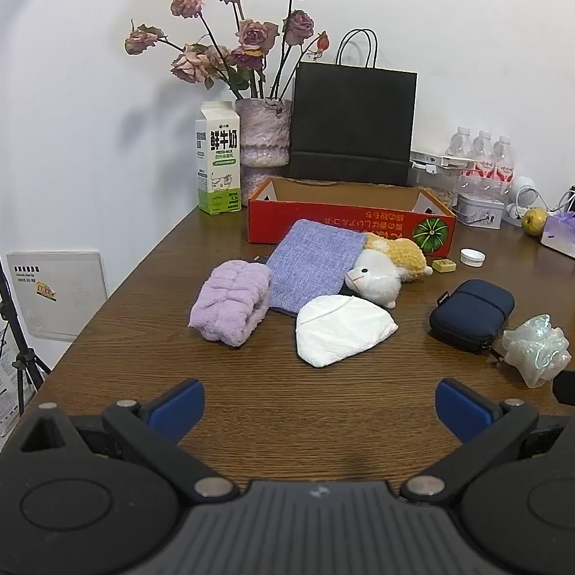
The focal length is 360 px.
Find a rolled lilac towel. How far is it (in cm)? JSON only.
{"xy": [232, 307], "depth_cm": 31.1}
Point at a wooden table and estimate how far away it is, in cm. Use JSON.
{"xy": [274, 406], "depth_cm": 26.2}
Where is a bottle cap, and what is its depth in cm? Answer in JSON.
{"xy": [472, 256], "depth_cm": 53.7}
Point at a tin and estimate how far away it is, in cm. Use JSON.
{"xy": [479, 210], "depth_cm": 75.7}
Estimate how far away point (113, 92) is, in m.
0.709
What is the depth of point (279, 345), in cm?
33.1
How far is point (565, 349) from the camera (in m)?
0.268
